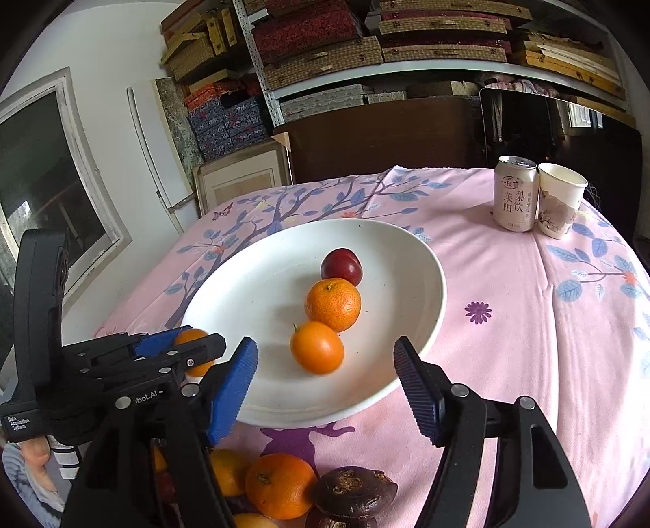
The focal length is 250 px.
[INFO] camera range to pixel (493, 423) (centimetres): 6.0
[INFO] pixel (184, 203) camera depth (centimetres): 129.0
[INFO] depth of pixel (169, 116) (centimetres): 103.1
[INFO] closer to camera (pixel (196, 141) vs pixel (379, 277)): pixel (379, 277)
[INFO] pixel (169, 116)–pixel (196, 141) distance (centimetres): 27.0
